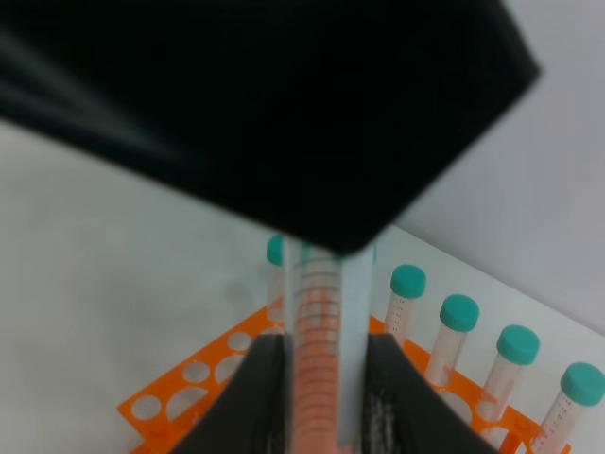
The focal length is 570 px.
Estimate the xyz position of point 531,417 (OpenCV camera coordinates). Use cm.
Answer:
(17.0, 14.2, 43.5)

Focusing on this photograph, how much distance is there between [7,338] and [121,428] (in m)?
0.124

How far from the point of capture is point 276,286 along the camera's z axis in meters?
0.394

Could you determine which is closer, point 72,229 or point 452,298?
point 452,298

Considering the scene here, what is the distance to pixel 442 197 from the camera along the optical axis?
0.576 metres

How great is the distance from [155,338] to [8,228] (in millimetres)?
198

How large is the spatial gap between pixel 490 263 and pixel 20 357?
0.420 m

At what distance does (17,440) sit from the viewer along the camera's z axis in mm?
374

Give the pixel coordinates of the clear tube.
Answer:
[321,323]

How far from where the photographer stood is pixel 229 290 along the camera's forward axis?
0.508 metres

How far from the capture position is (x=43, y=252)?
1.702 feet

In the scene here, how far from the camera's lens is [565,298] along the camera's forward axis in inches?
20.60

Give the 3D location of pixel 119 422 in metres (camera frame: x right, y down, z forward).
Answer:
(-0.125, 0.131, 0.393)

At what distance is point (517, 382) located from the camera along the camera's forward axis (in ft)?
1.137

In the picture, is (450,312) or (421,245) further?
(421,245)

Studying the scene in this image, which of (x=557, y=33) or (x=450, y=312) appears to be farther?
(x=557, y=33)

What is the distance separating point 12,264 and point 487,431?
403mm

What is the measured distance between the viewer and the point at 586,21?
423 millimetres
